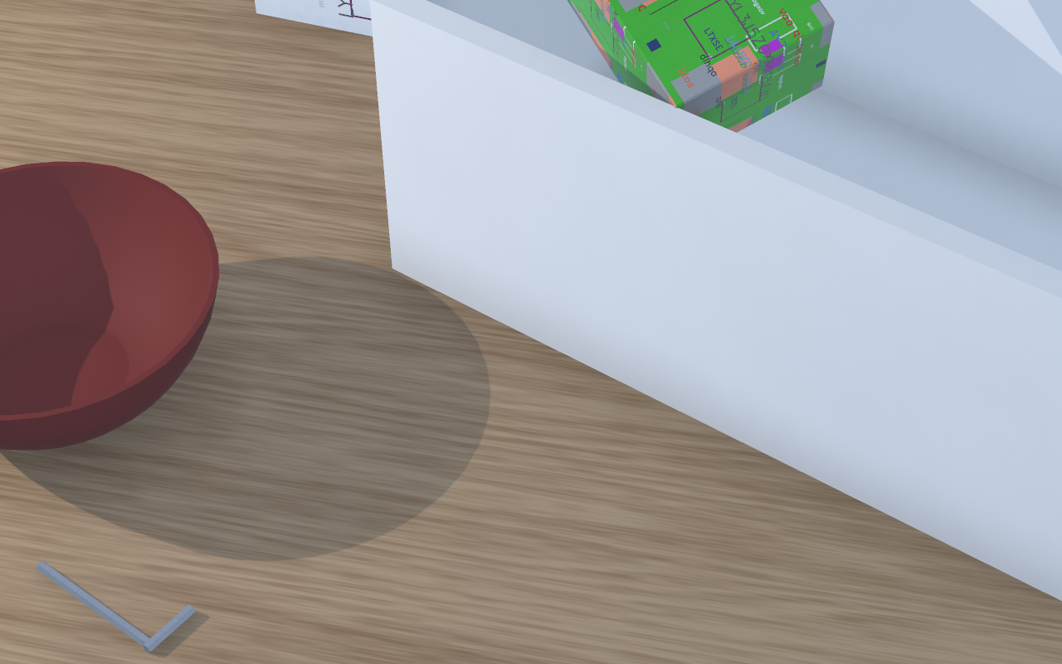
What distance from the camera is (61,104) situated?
3.863 feet

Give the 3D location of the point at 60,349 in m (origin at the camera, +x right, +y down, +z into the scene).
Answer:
(-0.231, 0.008, 1.039)

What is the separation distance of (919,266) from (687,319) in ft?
0.46

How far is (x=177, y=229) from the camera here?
1032mm

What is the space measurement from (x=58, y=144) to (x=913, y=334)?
510mm

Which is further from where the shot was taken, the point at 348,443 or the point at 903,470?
the point at 348,443

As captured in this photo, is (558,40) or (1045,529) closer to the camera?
(1045,529)

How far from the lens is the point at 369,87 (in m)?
1.18

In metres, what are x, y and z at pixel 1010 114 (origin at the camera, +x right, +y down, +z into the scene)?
(0.251, -0.114, 1.104)

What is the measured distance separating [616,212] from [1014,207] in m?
0.27

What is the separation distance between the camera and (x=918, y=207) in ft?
3.62

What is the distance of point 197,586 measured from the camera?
94.0 centimetres

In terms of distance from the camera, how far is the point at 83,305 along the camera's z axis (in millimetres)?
1057

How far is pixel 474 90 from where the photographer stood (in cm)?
95.5

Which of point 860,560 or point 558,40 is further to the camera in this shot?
point 558,40

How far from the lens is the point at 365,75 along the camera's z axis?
3.912 ft

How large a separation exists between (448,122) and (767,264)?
172mm
